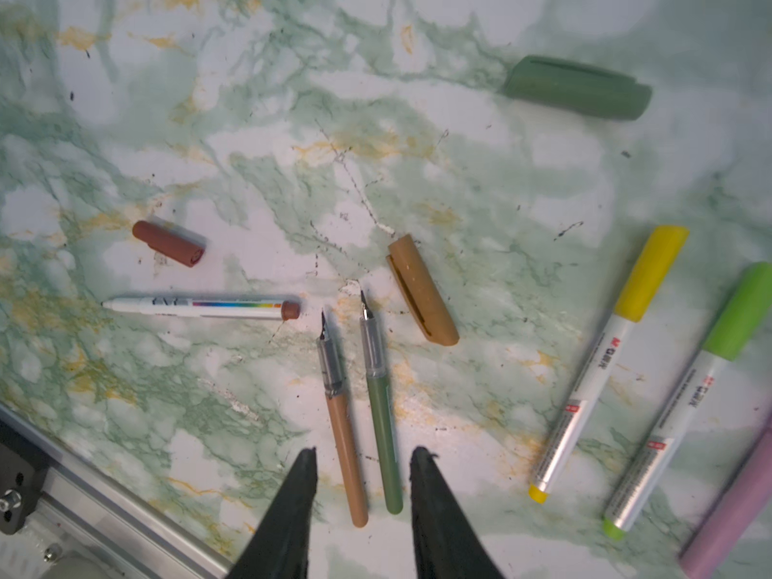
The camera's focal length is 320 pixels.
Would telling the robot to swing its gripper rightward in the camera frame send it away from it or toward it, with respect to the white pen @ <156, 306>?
away from it
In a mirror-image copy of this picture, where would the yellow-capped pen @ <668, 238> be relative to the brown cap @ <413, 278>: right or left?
left
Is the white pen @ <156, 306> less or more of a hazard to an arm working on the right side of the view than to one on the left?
less
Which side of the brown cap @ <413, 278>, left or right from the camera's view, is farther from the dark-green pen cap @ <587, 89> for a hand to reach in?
left
